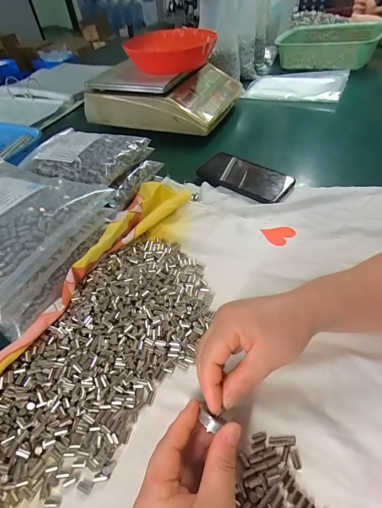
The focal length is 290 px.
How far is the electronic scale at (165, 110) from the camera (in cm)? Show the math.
Edges: (85, 86), (236, 102)
True span ≈ 37.3 cm
Apparent span = √((236 − 85)² + (102 − 86)²) = 152 px
Distance from the camera = focal length × true span / apparent span = 290 × 37.3 / 152 = 71.2 cm
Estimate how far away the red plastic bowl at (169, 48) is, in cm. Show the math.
Edges: (123, 50), (217, 39)
True span ≈ 21.8 cm
Apparent span = √((217 − 123)² + (50 − 39)²) = 95 px
Distance from the camera = focal length × true span / apparent span = 290 × 21.8 / 95 = 66.5 cm
